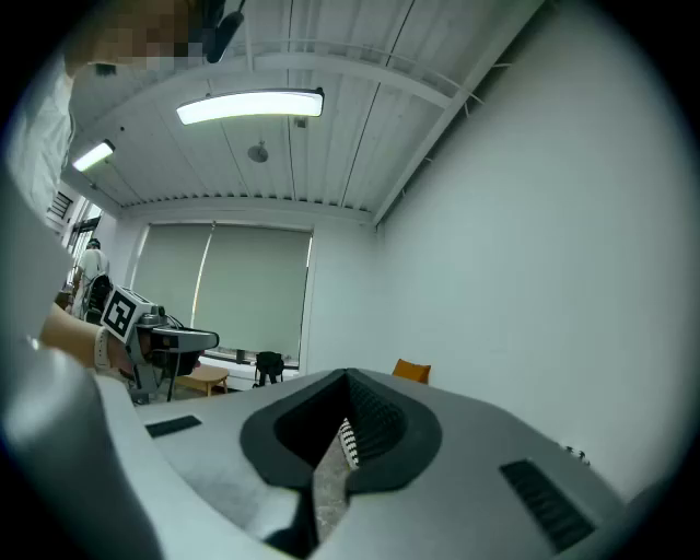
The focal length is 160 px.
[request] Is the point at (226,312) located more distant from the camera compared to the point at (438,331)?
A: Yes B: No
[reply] A
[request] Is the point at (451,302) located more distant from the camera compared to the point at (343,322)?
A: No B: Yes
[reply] A
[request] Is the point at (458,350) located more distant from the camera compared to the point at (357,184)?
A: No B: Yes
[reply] A
